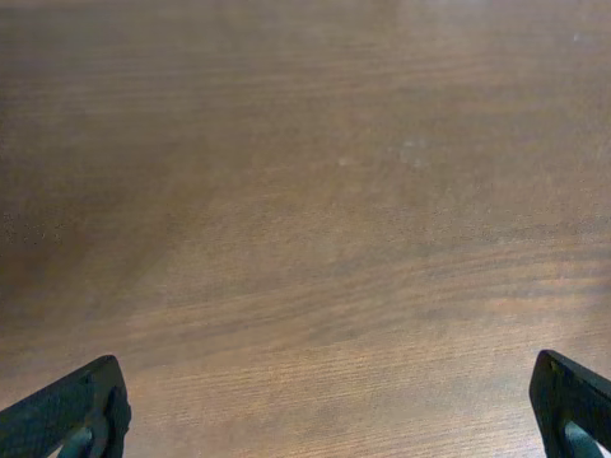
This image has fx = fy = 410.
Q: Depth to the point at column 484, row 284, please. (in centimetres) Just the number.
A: 25.2
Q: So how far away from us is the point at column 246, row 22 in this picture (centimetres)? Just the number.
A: 32.0
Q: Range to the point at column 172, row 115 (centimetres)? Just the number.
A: 29.3
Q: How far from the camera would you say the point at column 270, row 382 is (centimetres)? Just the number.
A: 23.5
